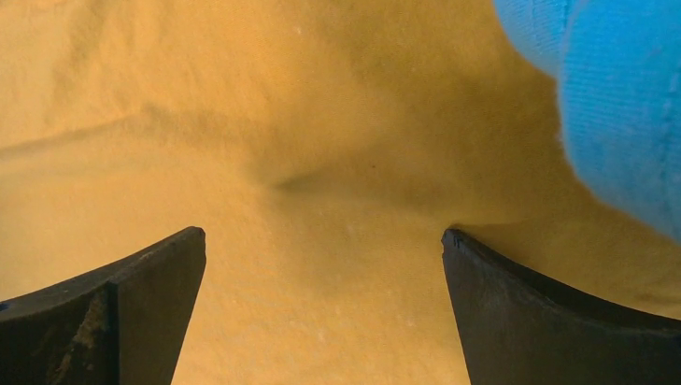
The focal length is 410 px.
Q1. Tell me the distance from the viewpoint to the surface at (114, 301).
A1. 8.8 centimeters

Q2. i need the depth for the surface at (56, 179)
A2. 21.6 centimeters

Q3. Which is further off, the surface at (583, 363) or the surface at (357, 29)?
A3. the surface at (357, 29)

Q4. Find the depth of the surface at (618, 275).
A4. 13.5 centimeters

